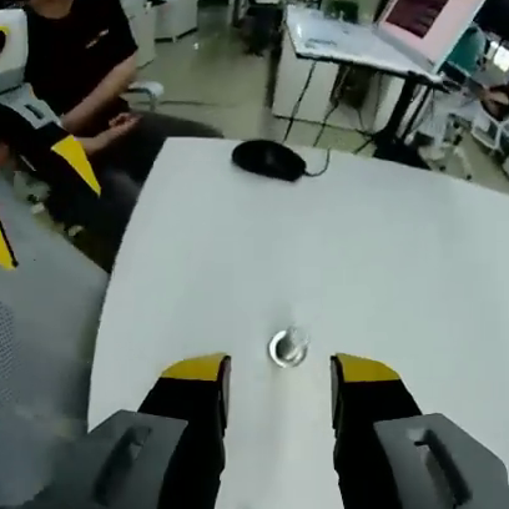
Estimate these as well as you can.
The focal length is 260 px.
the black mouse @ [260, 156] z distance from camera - 0.373 meters.
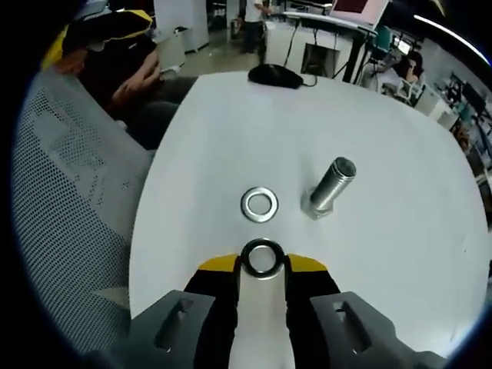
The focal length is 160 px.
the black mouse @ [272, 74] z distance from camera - 0.265 meters.
